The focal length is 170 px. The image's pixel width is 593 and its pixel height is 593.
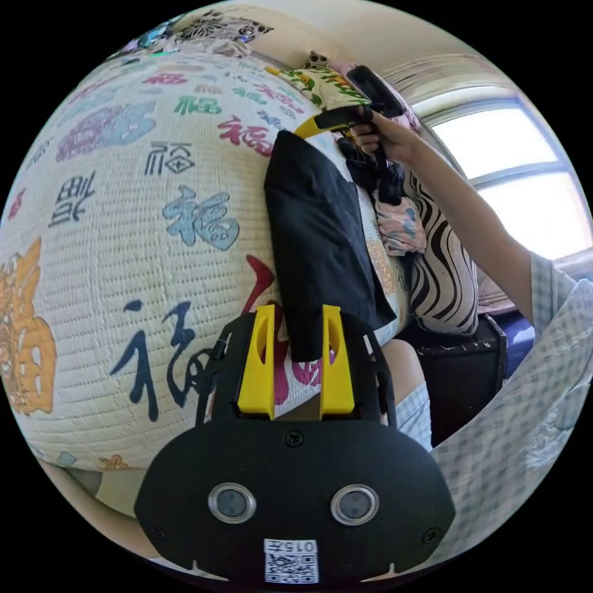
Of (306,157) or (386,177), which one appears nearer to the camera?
(306,157)

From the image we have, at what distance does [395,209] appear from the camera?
581 mm

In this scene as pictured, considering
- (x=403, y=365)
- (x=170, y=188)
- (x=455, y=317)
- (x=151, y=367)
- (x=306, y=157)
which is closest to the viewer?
(x=151, y=367)

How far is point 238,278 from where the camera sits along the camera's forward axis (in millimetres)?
201

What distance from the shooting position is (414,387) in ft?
1.205

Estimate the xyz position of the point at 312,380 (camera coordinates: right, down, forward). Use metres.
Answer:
(0.020, 0.123, 0.260)

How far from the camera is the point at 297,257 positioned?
9.07 inches

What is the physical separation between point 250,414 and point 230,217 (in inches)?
8.85

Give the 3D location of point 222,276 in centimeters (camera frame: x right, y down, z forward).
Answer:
(-9.0, -3.1, 18.7)

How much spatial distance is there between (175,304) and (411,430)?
1.582 feet

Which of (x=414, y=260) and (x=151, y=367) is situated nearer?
(x=151, y=367)

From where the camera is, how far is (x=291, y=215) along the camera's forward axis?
0.787 feet

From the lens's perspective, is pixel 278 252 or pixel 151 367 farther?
pixel 278 252

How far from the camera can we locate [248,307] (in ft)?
0.668

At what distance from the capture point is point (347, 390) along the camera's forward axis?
0.067 meters

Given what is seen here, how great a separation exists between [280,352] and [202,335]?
101mm

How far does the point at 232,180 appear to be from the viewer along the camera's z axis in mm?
209

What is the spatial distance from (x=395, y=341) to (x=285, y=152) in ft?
1.820

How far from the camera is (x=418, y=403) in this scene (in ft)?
1.075

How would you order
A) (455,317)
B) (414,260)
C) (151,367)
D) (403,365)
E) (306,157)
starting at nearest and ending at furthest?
(151,367) → (306,157) → (403,365) → (455,317) → (414,260)

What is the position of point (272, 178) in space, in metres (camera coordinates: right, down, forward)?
(-0.045, -0.205, 0.241)

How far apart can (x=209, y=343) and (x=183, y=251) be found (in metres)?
0.104
